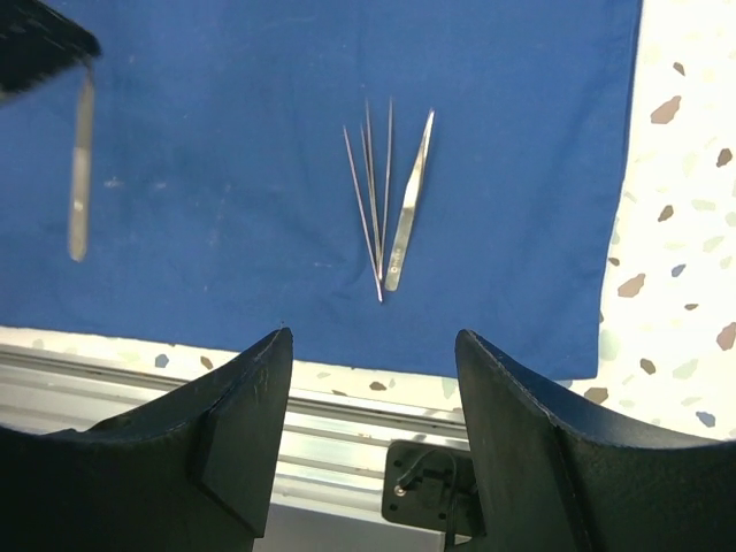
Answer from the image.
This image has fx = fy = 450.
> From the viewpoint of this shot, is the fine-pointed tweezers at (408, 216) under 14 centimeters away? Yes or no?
no
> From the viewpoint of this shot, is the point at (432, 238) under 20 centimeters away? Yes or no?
no
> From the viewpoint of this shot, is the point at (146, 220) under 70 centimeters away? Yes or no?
yes
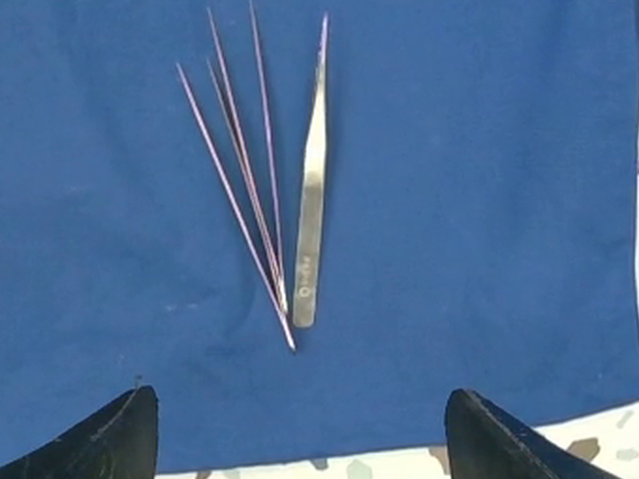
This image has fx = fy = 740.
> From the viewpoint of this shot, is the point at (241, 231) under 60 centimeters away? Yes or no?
yes
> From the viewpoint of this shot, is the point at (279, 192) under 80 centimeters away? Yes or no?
yes
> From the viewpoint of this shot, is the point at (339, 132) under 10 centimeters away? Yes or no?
no
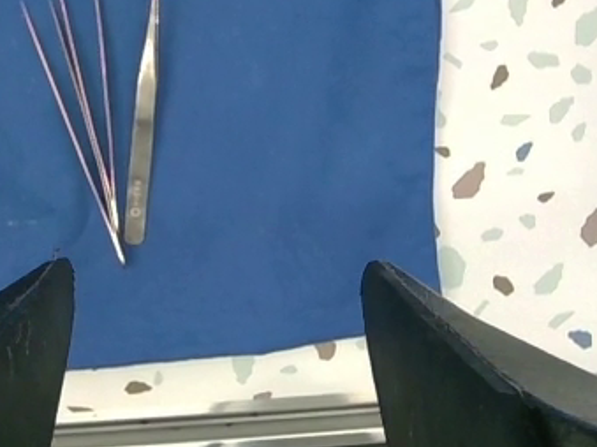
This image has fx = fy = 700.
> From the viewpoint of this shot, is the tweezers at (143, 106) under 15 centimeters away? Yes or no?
no
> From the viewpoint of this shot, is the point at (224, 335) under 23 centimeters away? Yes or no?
no
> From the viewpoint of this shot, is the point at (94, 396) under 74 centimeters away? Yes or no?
yes
